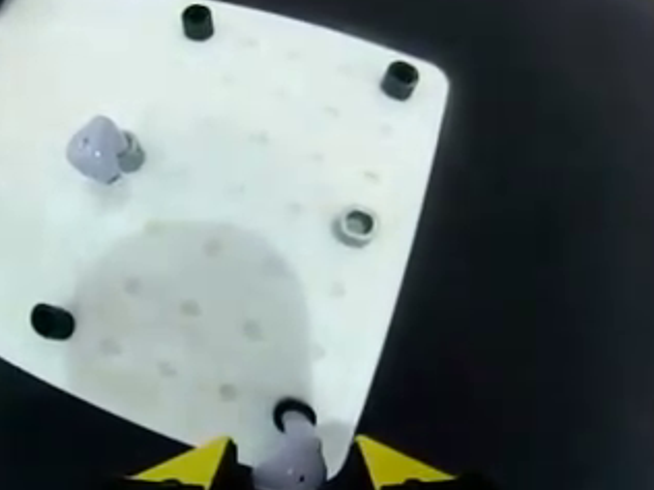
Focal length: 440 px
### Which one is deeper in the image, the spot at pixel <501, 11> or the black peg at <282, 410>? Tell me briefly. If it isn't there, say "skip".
The spot at pixel <501, 11>, by depth.

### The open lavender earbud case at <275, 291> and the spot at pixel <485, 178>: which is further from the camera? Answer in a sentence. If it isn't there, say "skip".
skip

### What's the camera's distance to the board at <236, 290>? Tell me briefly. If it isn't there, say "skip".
Somewhere near 0.13 meters.

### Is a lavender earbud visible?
yes

